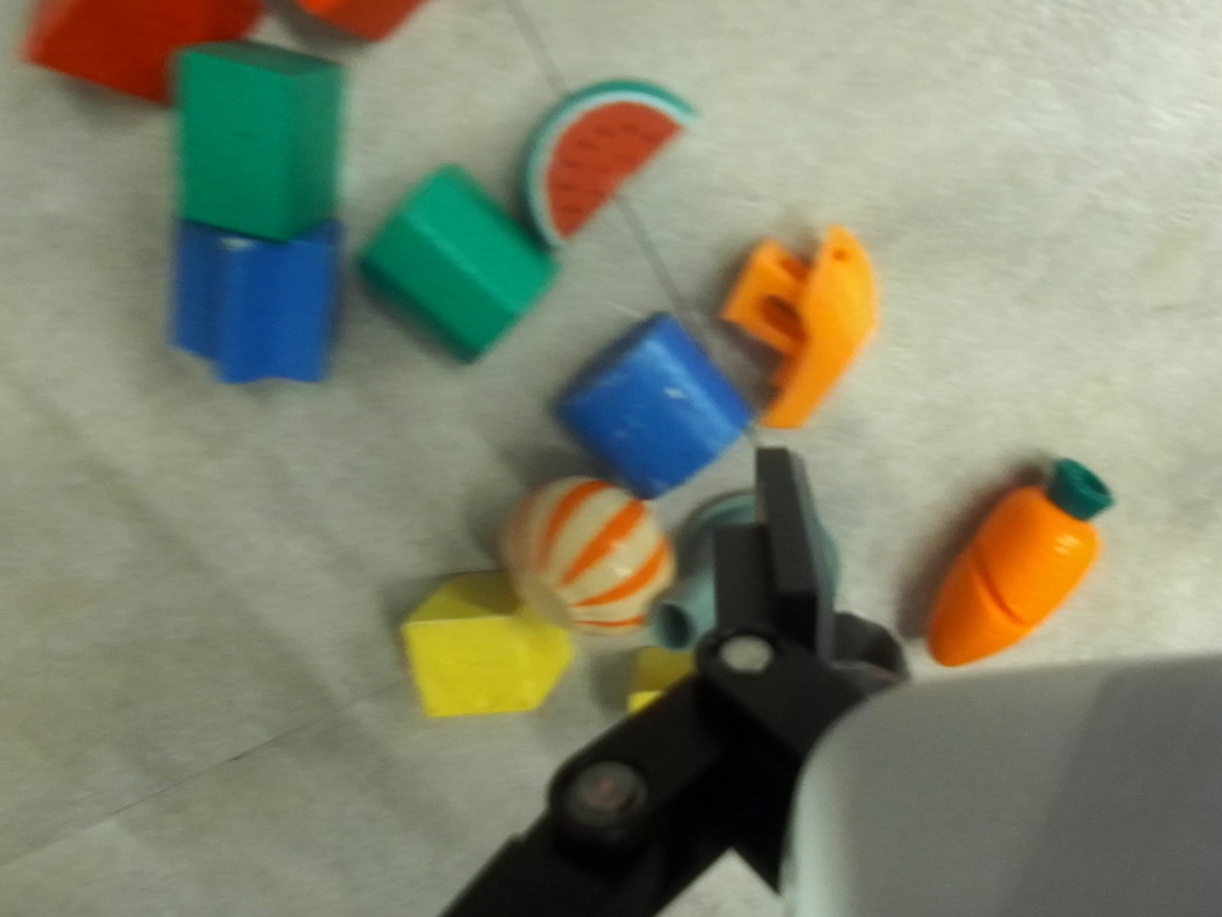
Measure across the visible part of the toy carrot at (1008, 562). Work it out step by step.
Physical size ≈ 3.4 cm
Endpoints: (972, 534), (1060, 604)
Apparent size = √((1060 - 972)² + (604 - 534)²) = 112 px
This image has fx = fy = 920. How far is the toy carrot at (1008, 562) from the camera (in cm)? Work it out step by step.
Depth = focal length · physical size / apparent size = 920 · 3.4 / 112 = 27.9 cm
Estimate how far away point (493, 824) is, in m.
0.377
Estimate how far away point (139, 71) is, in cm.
22.5
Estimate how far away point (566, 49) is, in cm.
24.5
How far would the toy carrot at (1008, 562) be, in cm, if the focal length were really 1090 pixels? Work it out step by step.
Depth = focal length · physical size / apparent size = 1090 · 3.4 / 112 = 33.1 cm
